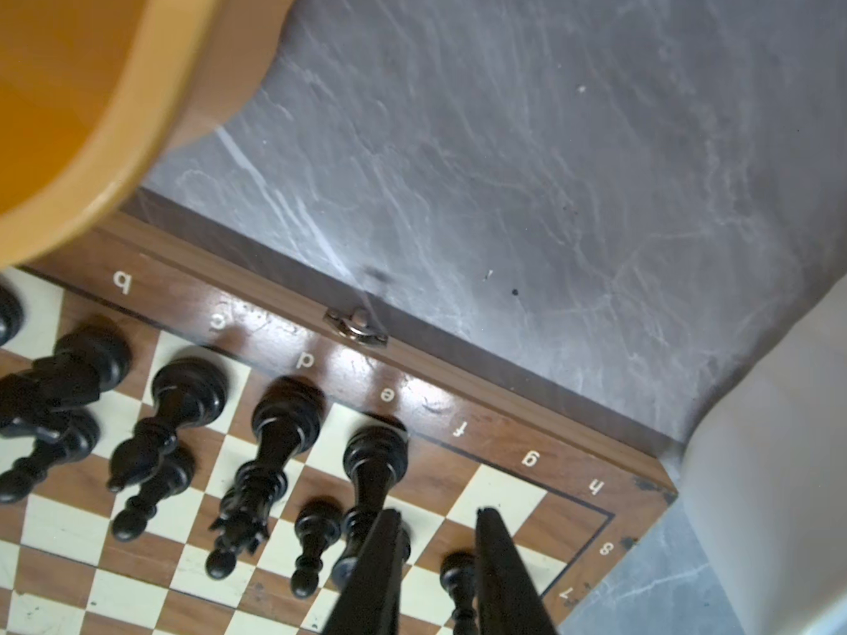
1. Determine whether the gripper lies to the right or left of the board at pixel 268,329 in image coordinates.
A: right B: left
A: right
2. Would a 0.8 inches advance of the gripper push its fingertips past the spot where they're even with the board at pixel 268,329?
A: No B: Yes
A: No
